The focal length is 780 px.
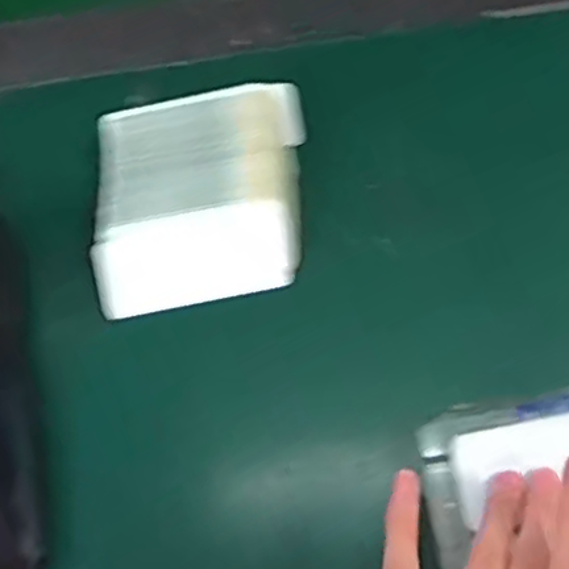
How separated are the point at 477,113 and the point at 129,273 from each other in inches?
7.22

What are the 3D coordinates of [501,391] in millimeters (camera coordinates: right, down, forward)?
(100, 49, 361)

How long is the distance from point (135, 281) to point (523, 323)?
0.596ft

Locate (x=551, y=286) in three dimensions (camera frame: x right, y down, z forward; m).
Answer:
(0.128, 0.002, 0.366)

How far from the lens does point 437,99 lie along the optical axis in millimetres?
384

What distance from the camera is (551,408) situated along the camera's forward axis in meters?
0.32

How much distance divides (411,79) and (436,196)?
0.212 feet

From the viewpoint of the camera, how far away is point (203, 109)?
0.39 metres

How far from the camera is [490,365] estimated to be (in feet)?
1.19

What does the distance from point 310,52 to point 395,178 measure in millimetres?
87

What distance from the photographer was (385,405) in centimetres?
36.4

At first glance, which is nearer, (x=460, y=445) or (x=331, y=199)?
(x=460, y=445)

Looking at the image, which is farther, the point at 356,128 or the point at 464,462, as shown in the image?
the point at 356,128

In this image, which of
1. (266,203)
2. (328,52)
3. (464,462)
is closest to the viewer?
(464,462)

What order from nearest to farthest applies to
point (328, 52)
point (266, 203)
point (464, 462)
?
point (464, 462) → point (266, 203) → point (328, 52)

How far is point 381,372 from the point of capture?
36.7 cm

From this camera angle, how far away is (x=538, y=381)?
360 millimetres

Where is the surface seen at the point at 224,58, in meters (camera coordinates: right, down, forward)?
(-0.032, -0.121, 0.417)

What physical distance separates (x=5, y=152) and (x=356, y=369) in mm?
215

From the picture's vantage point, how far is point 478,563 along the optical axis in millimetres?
281

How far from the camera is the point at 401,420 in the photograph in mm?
360

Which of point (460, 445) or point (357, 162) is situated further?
point (357, 162)
